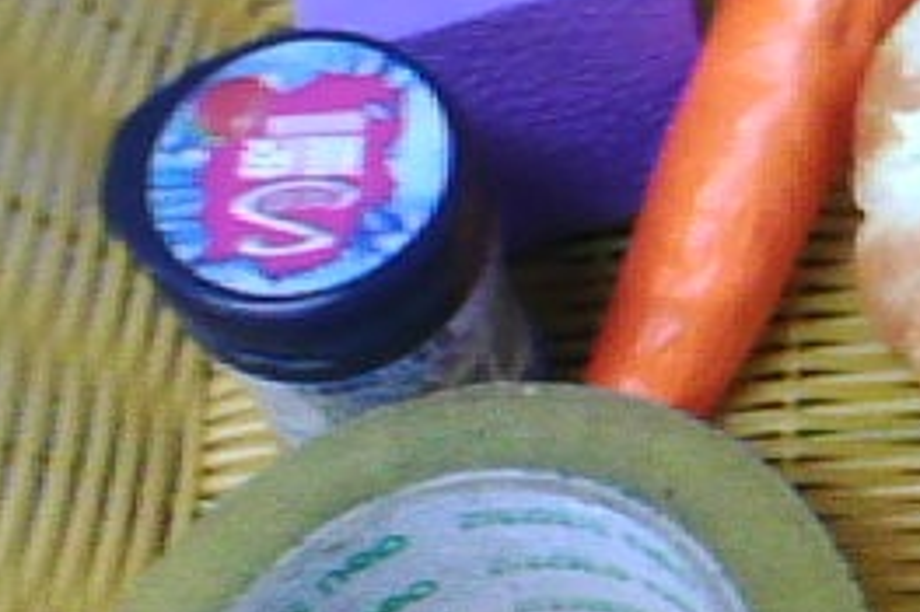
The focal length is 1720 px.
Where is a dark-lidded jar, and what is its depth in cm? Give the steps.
Position in the image: (299, 197)
Endpoints: (249, 43), (360, 411)
Size in pixels = √((360 − 249)² + (411 − 43)²) = 384 px
Real size ≈ 5.5 cm
Distance from the camera = focal length × real size / size in pixels = 1720 × 5.5 / 384 = 24.6 cm
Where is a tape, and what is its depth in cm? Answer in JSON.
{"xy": [470, 519], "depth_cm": 25.1}
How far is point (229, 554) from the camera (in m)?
0.24
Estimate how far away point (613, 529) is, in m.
0.24
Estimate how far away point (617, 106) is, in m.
0.29
